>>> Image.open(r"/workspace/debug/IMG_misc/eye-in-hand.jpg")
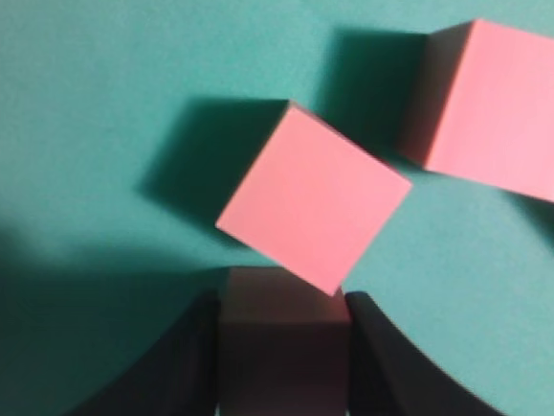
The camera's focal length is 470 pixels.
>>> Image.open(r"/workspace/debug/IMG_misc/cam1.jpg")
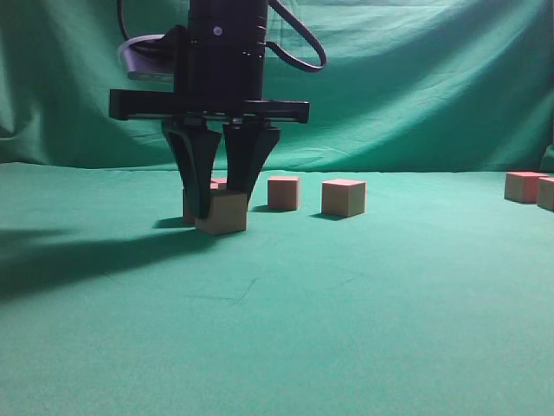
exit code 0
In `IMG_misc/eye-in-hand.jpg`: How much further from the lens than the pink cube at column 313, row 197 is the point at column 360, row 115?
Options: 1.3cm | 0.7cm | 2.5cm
2.5cm

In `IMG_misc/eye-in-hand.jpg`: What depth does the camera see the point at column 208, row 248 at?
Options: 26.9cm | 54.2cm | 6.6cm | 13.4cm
13.4cm

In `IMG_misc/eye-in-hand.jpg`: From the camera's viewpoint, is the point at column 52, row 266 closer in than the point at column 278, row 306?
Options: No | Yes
No

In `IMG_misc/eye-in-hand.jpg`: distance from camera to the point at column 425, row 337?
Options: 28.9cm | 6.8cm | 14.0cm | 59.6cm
14.0cm

